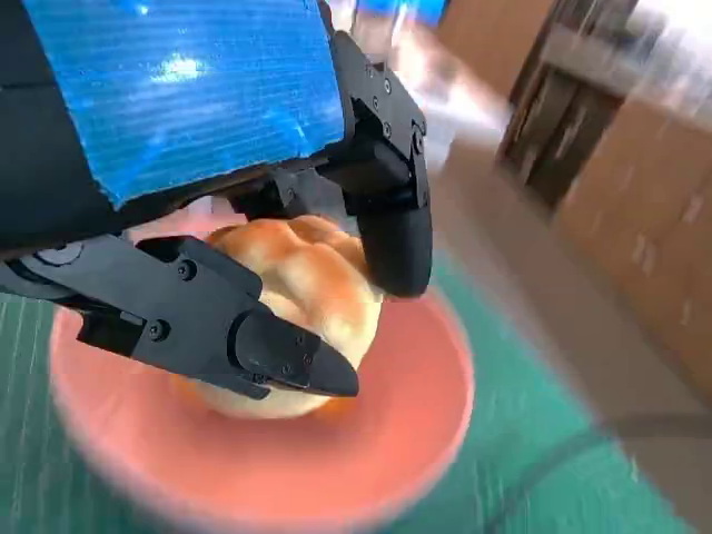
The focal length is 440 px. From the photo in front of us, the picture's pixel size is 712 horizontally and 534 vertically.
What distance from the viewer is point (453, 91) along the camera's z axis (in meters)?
0.95

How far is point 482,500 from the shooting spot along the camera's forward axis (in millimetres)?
270

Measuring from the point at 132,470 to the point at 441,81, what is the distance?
3.329 feet

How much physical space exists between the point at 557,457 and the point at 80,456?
1.007 feet

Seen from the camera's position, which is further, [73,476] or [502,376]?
[502,376]

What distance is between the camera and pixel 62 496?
20.6cm

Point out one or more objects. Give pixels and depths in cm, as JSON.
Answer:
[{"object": "pink bowl", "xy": [423, 412], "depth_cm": 22.3}]

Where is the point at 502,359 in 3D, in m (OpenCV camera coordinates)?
(0.131, 0.080, 0.387)

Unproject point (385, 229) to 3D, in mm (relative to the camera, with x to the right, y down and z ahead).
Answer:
(10, -13, 141)

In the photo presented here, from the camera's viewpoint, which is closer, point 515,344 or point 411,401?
point 411,401

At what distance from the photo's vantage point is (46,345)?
0.873 feet

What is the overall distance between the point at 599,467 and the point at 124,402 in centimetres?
32.4

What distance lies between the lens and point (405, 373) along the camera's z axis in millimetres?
250

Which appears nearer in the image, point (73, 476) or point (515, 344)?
point (73, 476)

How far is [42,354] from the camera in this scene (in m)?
0.26

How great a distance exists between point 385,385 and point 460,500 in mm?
89

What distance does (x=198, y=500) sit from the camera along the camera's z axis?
0.14 meters

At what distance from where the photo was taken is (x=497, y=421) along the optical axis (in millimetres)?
327
